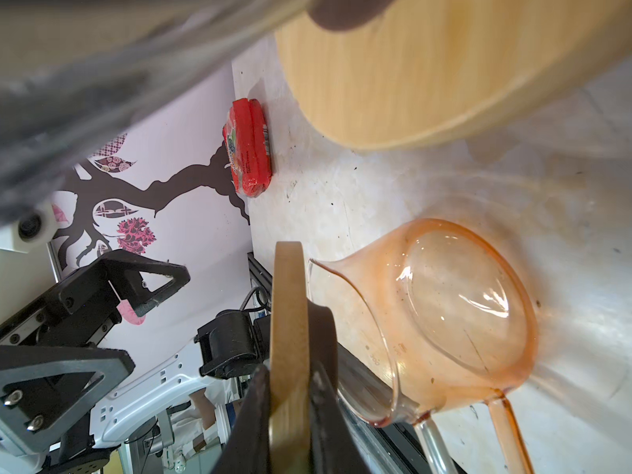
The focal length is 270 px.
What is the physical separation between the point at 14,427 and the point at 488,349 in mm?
284

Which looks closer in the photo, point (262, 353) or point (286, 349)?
point (286, 349)

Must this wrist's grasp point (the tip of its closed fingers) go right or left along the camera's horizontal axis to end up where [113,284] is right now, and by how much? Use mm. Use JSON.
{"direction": "left", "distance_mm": 188}

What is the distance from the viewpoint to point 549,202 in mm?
133

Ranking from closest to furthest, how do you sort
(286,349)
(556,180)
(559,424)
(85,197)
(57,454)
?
(286,349) < (556,180) < (559,424) < (57,454) < (85,197)

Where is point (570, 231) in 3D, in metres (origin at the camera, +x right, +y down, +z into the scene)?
(0.111, -0.003, 0.129)

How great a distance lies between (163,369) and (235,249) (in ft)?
1.188

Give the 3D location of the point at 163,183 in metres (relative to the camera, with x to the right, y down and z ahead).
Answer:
(-0.368, -0.120, 0.598)

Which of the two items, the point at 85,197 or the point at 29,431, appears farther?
the point at 85,197

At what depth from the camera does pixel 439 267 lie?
0.630 ft

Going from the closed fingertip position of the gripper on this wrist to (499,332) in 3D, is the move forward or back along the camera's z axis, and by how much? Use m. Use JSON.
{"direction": "forward", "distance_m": 0.069}

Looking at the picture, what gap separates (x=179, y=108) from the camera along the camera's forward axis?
58.4cm

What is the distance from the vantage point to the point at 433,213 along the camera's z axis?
188 mm

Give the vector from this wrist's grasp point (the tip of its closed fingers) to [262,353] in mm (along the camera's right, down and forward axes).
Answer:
(-69, 112, 293)

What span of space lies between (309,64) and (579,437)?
0.196m

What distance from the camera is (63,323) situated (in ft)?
0.647

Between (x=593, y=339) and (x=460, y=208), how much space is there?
0.078 m

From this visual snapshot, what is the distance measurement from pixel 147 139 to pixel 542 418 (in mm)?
716

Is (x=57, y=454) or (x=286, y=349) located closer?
(x=286, y=349)

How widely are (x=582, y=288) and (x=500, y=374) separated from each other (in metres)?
0.062

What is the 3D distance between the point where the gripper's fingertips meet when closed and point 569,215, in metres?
0.137

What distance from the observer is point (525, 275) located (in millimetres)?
147

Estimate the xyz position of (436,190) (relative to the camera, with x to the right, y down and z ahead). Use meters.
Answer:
(0.077, -0.029, 0.182)

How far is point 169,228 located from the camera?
2.044ft

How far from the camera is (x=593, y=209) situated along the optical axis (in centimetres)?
12.2

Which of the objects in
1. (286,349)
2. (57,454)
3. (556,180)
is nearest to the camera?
(286,349)

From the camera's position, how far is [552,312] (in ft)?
0.464
